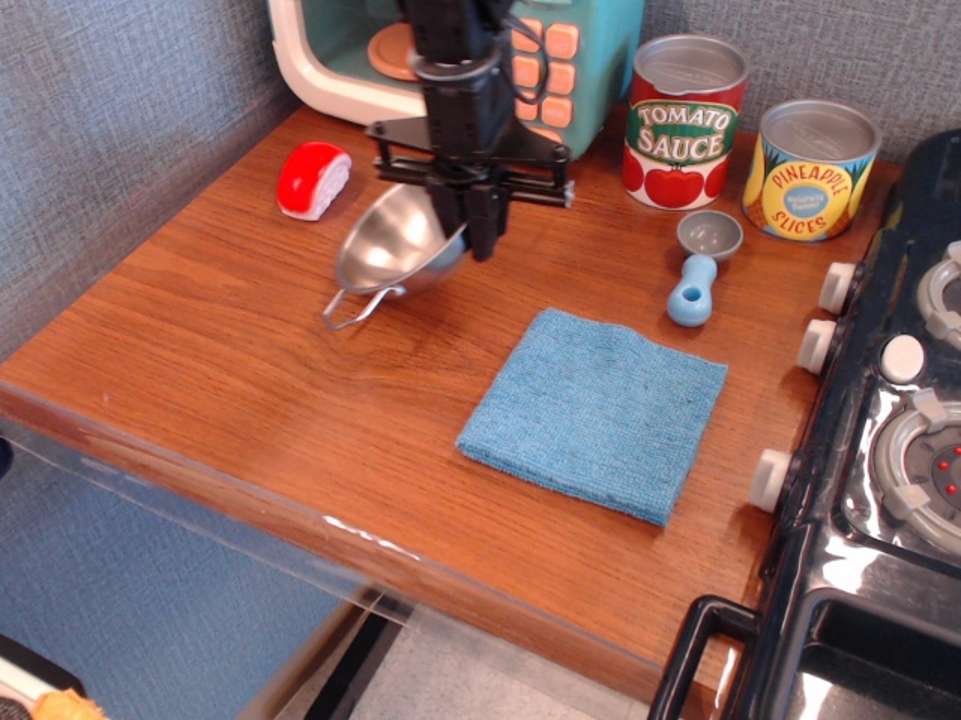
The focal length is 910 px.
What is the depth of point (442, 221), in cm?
46.1
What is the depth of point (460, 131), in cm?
41.9
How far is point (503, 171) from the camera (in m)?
0.44
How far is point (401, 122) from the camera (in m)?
0.45
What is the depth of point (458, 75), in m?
0.39
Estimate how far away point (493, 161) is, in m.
0.44
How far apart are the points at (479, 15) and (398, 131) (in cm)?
8.0
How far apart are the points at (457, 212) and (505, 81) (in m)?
0.07
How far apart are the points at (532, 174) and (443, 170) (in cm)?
4.3
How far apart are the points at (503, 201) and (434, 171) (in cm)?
3.7
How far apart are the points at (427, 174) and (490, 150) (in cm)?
3.6
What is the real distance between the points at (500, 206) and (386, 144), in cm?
6.6
